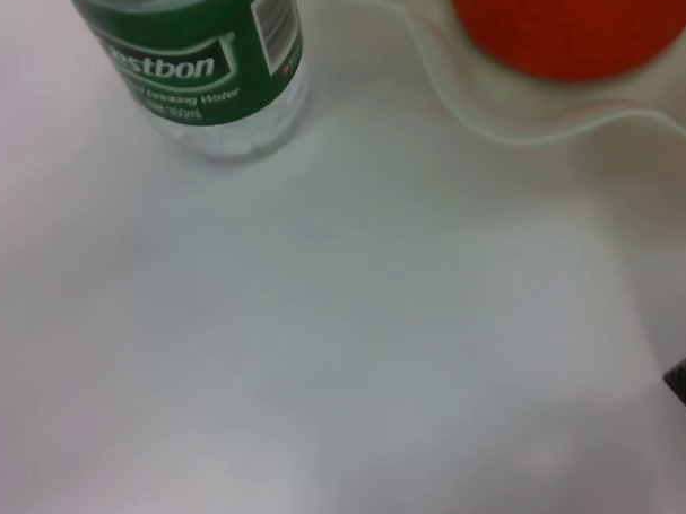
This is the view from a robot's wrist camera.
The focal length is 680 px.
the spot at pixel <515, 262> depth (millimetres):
221
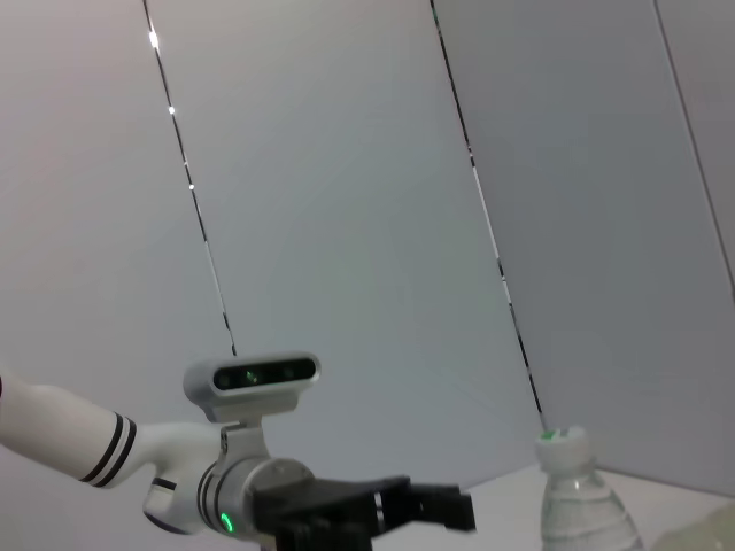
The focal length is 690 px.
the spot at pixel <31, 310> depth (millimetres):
836
